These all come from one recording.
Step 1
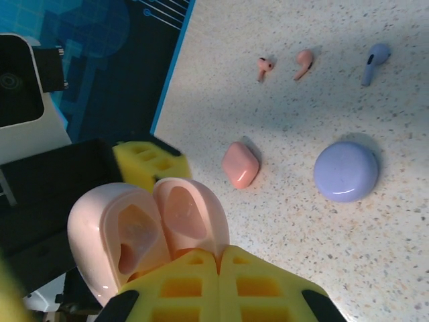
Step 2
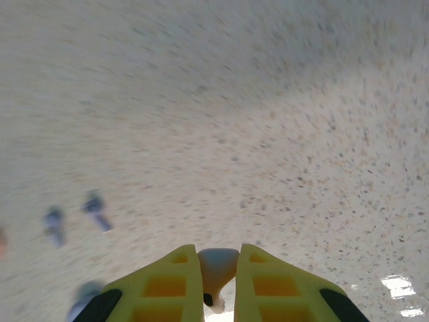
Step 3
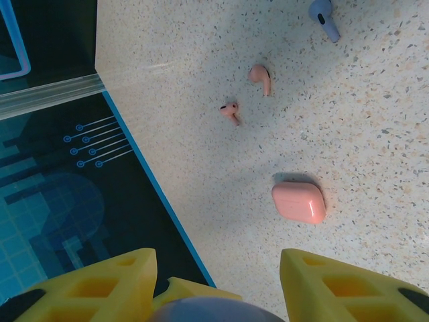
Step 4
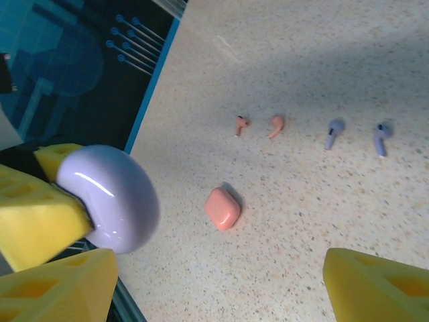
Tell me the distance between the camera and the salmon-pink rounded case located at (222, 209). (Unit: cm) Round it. 35
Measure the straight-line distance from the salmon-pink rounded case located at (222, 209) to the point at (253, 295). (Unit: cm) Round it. 11
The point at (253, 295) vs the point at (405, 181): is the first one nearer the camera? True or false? False.
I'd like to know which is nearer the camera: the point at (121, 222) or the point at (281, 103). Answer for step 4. point at (121, 222)
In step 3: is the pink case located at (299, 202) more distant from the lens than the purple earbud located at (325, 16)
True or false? True.
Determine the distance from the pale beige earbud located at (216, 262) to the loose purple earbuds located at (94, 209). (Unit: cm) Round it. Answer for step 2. 19
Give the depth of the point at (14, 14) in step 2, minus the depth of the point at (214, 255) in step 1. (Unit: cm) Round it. 16
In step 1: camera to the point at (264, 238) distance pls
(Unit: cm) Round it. 28
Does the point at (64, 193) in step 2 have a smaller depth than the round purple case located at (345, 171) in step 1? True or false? False.
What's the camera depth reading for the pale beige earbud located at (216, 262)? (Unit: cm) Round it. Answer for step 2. 9
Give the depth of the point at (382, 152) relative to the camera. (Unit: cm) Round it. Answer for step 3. 20
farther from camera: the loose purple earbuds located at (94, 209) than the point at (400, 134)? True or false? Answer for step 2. True.
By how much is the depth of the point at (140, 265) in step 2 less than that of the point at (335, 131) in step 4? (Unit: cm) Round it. 5
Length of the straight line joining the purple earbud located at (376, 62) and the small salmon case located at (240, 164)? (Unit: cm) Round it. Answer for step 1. 16
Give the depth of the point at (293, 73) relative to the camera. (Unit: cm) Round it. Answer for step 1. 30
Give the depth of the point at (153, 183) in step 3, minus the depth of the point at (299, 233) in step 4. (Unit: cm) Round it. 43
